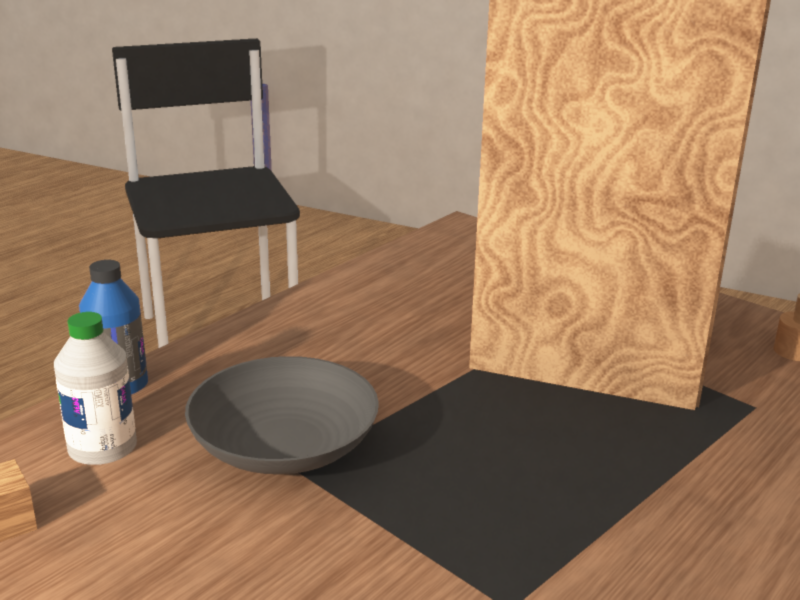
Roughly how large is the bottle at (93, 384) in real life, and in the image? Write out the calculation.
Real size ≈ 14.6 cm
Endpoints: (84, 312), (103, 463)
Size in pixels = √((103 − 84)² + (463 − 312)²) = 152 px
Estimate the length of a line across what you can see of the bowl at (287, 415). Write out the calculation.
Real size ≈ 18.1 cm
Endpoints: (185, 415), (376, 415)
Size in pixels = 376 − 185 = 191 px
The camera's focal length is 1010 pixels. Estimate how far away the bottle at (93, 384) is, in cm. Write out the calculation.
Depth = focal length × real size / size in pixels = 1010 × 14.6 / 152 = 97.0 cm
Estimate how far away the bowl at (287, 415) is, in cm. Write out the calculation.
Depth = focal length × real size / size in pixels = 1010 × 18.1 / 191 = 95.7 cm
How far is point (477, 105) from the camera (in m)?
3.57
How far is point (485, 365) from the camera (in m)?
1.11
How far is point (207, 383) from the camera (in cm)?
99.6
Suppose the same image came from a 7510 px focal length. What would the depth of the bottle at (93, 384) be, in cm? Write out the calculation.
Depth = focal length × real size / size in pixels = 7510 × 14.6 / 152 = 721.4 cm
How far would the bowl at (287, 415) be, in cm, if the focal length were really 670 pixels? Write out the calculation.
Depth = focal length × real size / size in pixels = 670 × 18.1 / 191 = 63.5 cm
